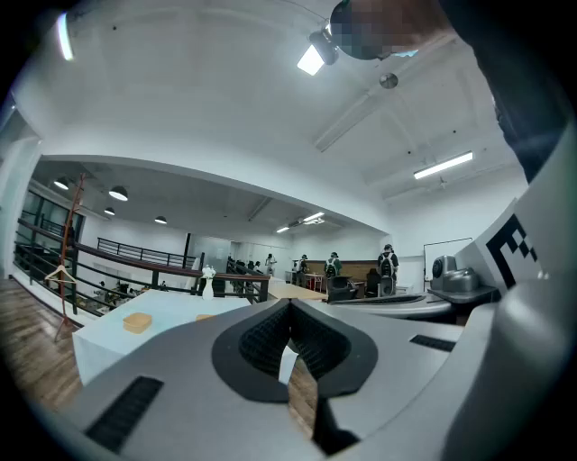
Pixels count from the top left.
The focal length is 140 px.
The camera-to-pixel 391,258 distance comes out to 2.67m.
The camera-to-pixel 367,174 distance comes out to 2.96m.
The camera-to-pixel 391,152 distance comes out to 2.16m.
